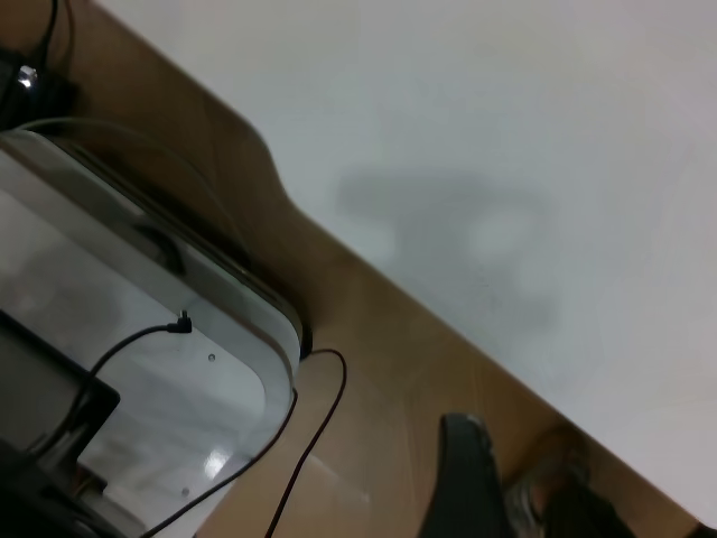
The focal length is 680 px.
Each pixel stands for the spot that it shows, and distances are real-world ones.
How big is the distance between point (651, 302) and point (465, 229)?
134 millimetres

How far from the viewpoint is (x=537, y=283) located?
0.454m

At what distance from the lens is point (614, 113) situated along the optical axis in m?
0.434

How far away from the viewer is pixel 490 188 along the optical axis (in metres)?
0.443

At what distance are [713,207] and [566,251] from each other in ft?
0.318

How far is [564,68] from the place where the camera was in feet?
1.408

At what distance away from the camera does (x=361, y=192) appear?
1.455ft

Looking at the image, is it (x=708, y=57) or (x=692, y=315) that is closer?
(x=708, y=57)

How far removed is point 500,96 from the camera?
432mm

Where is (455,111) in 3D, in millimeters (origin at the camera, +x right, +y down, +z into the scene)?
(65, -104, 434)

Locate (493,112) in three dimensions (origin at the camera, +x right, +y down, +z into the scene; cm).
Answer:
(8.9, -10.3, 43.4)

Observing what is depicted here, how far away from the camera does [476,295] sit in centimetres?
45.6

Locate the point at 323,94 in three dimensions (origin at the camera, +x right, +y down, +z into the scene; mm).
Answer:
(-18, -114, 432)

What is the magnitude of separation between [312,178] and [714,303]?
27.9 cm

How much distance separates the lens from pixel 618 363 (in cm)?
46.4

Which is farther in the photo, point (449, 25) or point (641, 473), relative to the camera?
point (641, 473)

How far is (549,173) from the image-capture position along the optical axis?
0.441 metres

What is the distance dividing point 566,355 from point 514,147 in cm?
14.5

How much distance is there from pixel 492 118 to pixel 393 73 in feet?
0.225

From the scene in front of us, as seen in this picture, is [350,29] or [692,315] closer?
[350,29]

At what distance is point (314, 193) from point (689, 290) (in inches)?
10.09
